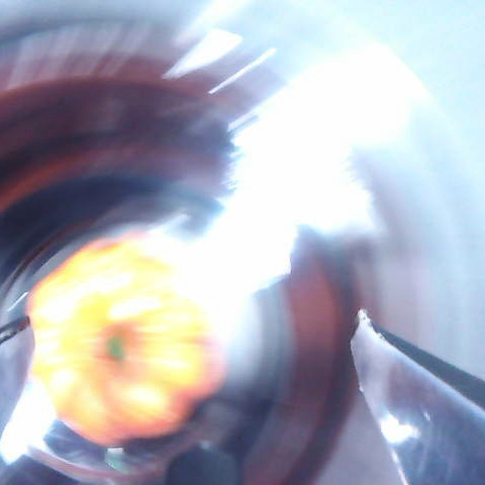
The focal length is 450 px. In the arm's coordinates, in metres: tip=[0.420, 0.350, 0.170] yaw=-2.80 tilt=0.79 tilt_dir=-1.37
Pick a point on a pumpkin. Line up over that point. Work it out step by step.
Pumpkin: pixel (121, 337)
Where the gripper would land: (177, 353)
Gap right in the image ≈ -0.022 m
Gap up in the image ≈ 0.005 m
Image right, in the arm's axes = (cos(yaw), sin(yaw)) = (cos(-2.80), sin(-2.80)) = (-0.942, -0.335)
Image up, in the arm's axes = (-sin(yaw), cos(yaw)) = (0.335, -0.942)
Move = gap right · image right + gap up · image up = -0.022 · (-0.942, -0.335) + 0.005 · (0.335, -0.942) = (0.022, 0.003) m
New position = tip + move = (0.420, 0.350) + (0.022, 0.003) = (0.442, 0.353) m
Length of the move = √(0.022² + 0.003²) = 0.022 m
Lined up before moving (within 0.02 m)? 0.022 ≥ 0.02, so no
